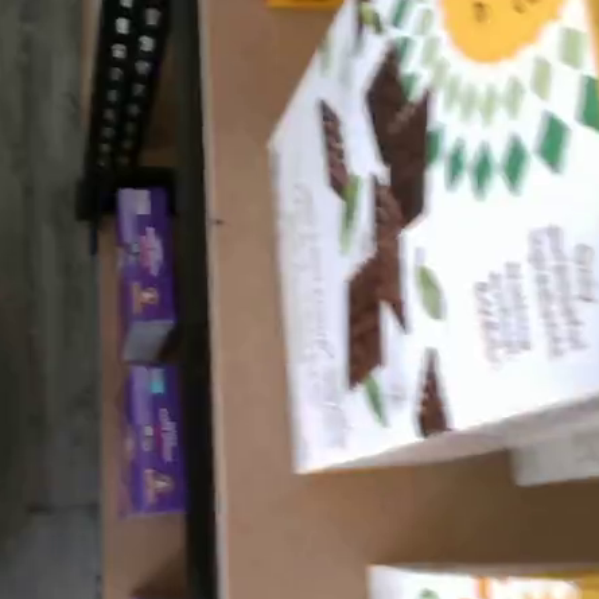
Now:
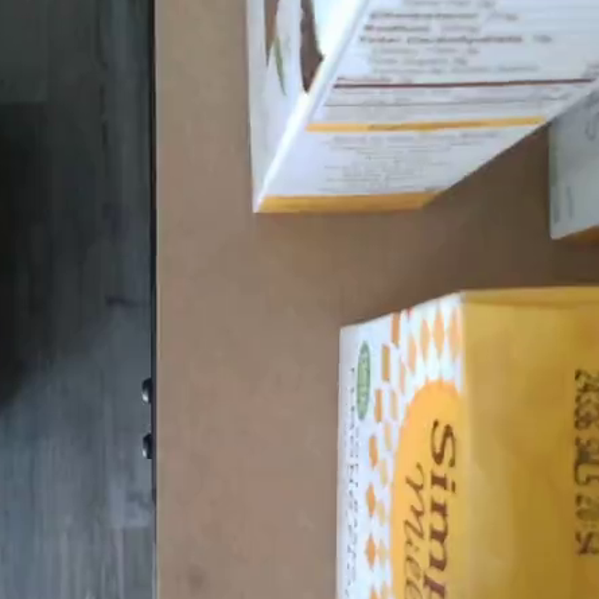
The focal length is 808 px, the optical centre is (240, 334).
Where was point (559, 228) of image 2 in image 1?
[523, 483]
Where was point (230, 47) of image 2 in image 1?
[272, 349]
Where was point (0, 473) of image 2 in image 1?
out of view
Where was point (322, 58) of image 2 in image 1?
[449, 429]
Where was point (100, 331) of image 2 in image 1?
[21, 542]
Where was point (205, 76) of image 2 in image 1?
[254, 370]
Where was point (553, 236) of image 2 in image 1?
[518, 488]
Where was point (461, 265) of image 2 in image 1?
[454, 513]
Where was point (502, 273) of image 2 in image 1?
[485, 518]
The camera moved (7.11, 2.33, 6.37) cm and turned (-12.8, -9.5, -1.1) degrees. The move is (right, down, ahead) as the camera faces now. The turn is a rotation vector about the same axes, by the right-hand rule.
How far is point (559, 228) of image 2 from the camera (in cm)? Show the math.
In image 1: (523, 483)
Lens distortion: small
Corrected for the turn = (523, 483) rotated by (12.8, 9.5, 1.1) degrees = (677, 312)
Shift in x = 677 − 559 = 118 px
Pixels from centre = 677 − 240 = 437 px
Depth = (focal length × move right − pixels from centre × move ahead) ÷ shift = (808 × 7.11 − 437 × 6.37) ÷ 118 = (5744.88 − 2783.69) ÷ 118 = 2961.19 ÷ 118 = 25.1 cm
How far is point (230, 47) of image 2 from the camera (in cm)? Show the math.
In image 1: (272, 349)
Lens distortion: small
Corrected for the turn = (272, 349) rotated by (12.8, 9.5, 1.1) degrees = (413, 166)
Shift in x = 413 − 230 = 183 px
Pixels from centre = 413 − 240 = 173 px
Depth = (focal length × move right − pixels from centre × move ahead) ÷ shift = (808 × 7.11 − 173 × 6.37) ÷ 183 = (5744.88 − 1102.01) ÷ 183 = 4642.87 ÷ 183 = 25.4 cm
